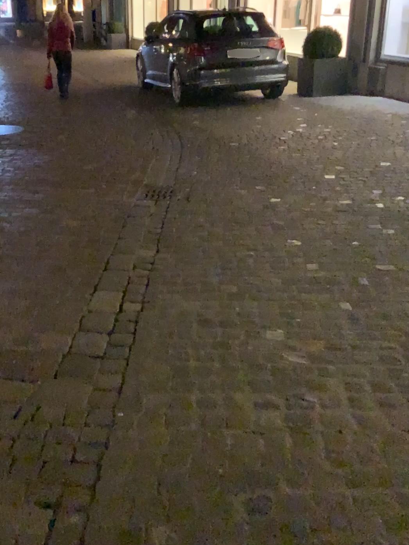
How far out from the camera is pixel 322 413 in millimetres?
2220

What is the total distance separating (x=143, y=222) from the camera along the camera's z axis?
426 cm

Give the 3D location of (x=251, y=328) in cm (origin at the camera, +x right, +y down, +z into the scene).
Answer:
(21, 25, 283)

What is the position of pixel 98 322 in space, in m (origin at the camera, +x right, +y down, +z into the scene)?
(-0.49, 0.23, 2.89)

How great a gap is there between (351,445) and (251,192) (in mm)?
3110

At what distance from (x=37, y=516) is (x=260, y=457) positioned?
693 mm

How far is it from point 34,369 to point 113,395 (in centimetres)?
37

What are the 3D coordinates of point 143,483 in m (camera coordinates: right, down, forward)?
(-0.19, 0.63, 1.92)

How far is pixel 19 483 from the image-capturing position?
75.0 inches

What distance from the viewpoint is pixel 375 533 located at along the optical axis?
1712mm

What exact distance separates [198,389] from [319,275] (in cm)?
127

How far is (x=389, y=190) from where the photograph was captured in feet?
16.1

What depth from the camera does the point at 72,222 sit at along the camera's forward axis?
419cm

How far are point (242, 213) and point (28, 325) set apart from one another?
2.05 m

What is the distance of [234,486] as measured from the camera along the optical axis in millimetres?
1894

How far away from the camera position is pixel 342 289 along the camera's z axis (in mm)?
3211

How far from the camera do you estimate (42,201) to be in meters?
4.59
